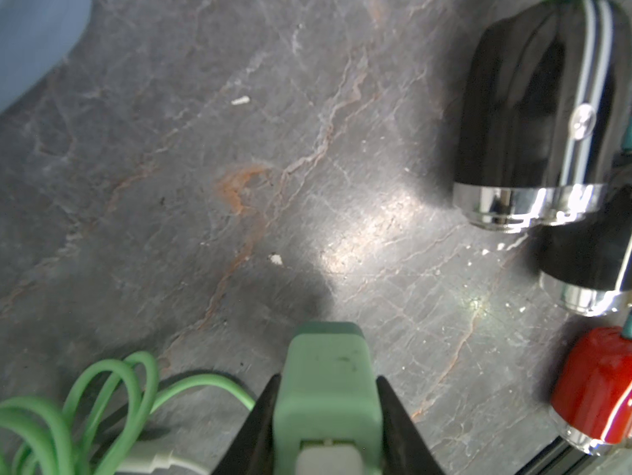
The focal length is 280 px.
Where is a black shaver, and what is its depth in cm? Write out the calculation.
Pixel: (544, 118)
Endpoints: (464, 102), (626, 123)
Span in pixels = √((626 - 464)² + (123 - 102)²) = 163 px
Physical span ≈ 5.5 cm
Distance from the camera = focal length × physical span / span in pixels = 280 × 5.5 / 163 = 9.4 cm
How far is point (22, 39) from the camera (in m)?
0.058
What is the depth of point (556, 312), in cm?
16.9
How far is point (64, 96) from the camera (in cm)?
7.7
